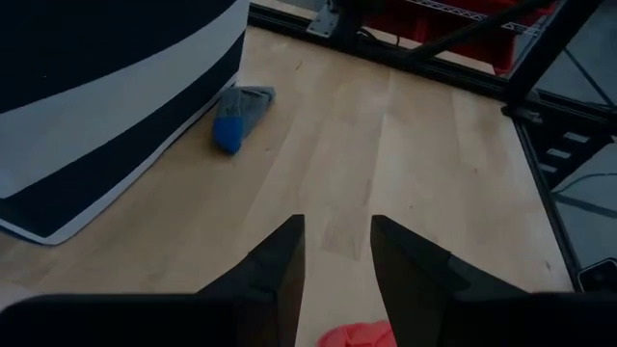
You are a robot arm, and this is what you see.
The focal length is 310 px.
1. Estimate the camera's range to the bin at (x=117, y=107).
[A] 0.255 m
[B] 0.487 m
A
2. Give the depth of the surface at (x=128, y=26) relative to the camera.
[A] 0.363 m
[B] 0.226 m
B
3. depth of the surface at (x=424, y=66)
[A] 0.649 m
[B] 0.424 m
A
4. how far apart the surface at (x=387, y=274) and the bin at (x=117, y=107)
[A] 0.141 m
[B] 0.476 m
[C] 0.260 m
[D] 0.874 m
C
5. Between the surface at (x=172, y=216) and the surface at (x=472, y=76), which is nearer the lens?
[A] the surface at (x=472, y=76)
[B] the surface at (x=172, y=216)
B
6. More than 0.06 m between the camera and the surface at (x=387, y=274)?
[A] Yes
[B] No
A
